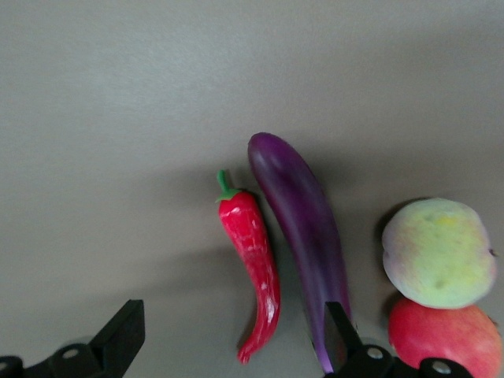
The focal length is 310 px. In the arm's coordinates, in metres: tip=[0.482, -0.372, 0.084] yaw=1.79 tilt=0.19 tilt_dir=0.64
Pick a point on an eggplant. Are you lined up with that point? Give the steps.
Eggplant: at (294, 196)
Going straight down, the gripper lands at: (233, 247)
Error right in the image ≈ 0.044 m
Error up in the image ≈ 0.045 m
Image right, in the arm's axes = (cos(yaw), sin(yaw)) = (cos(1.79), sin(1.79)) = (-0.217, 0.976)
Image up, in the arm's axes = (-sin(yaw), cos(yaw)) = (-0.976, -0.217)
Move = error right × image right + error up × image up = 0.044 × (-0.217, 0.976) + 0.045 × (-0.976, -0.217) = (-0.053, 0.033) m
Goal = tip + move = (0.482, -0.372) + (-0.053, 0.033) = (0.429, -0.339) m
Distance to move = √((-0.053)² + 0.033²) = 0.062 m
Lined up (within 0.02 m)? 0.062 ≥ 0.02, so no
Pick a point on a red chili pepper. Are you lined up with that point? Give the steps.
Red chili pepper: at (240, 216)
Going straight down, the gripper lands at: (233, 247)
Error right in the image ≈ 0.006 m
Error up in the image ≈ 0.026 m
Image right, in the arm's axes = (cos(yaw), sin(yaw)) = (cos(1.79), sin(1.79)) = (-0.217, 0.976)
Image up, in the arm's axes = (-sin(yaw), cos(yaw)) = (-0.976, -0.217)
Move = error right × image right + error up × image up = 0.006 × (-0.217, 0.976) + 0.026 × (-0.976, -0.217) = (-0.027, 0.000) m
Goal = tip + move = (0.482, -0.372) + (-0.027, 0.000) = (0.455, -0.372) m
Distance to move = √((-0.027)² + 0.000²) = 0.027 m
Lined up (within 0.02 m)? 0.027 ≥ 0.02, so no
